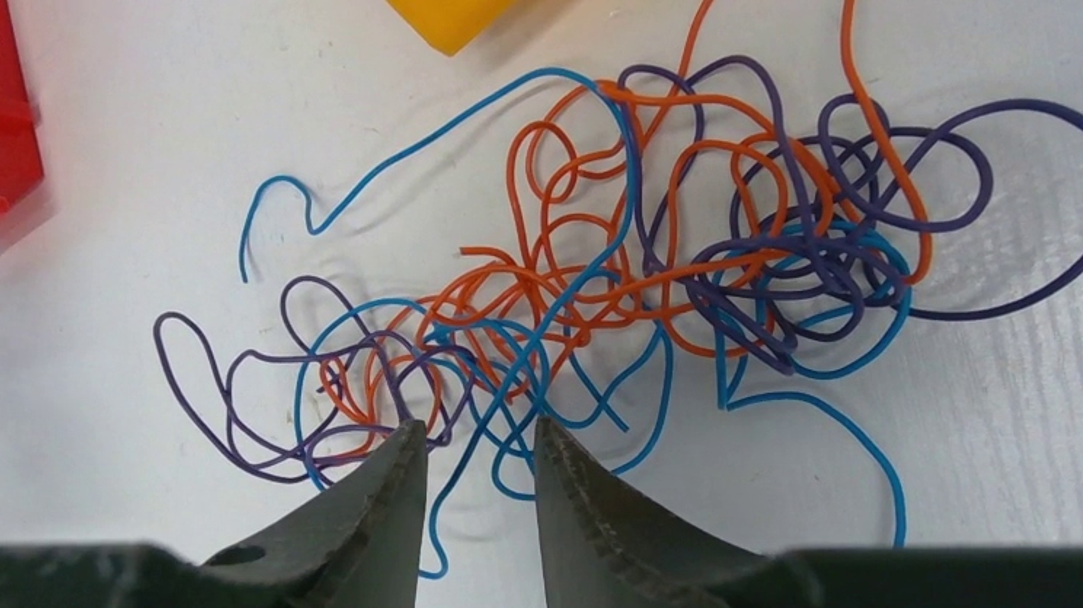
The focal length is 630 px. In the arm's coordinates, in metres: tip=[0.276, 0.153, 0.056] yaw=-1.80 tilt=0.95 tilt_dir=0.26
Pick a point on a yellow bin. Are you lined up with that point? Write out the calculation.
Yellow bin: at (444, 32)
Going straight down, the gripper lands at: (563, 405)
Offset right in the image ≈ -0.018 m
Offset up in the image ≈ 0.099 m
Image right, in the arm's axes = (cos(yaw), sin(yaw)) = (cos(-1.80), sin(-1.80)) = (-0.227, -0.974)
Image up, in the arm's axes = (-sin(yaw), cos(yaw)) = (0.974, -0.227)
Move = offset right × image right + offset up × image up = -0.018 × (-0.227, -0.974) + 0.099 × (0.974, -0.227) = (0.101, -0.005) m
Goal = tip + move = (0.276, 0.153) + (0.101, -0.005) = (0.377, 0.148) m
Length of the move = √(0.101² + (-0.005)²) = 0.101 m
Lined up (within 0.02 m)? 0.101 ≥ 0.02, so no
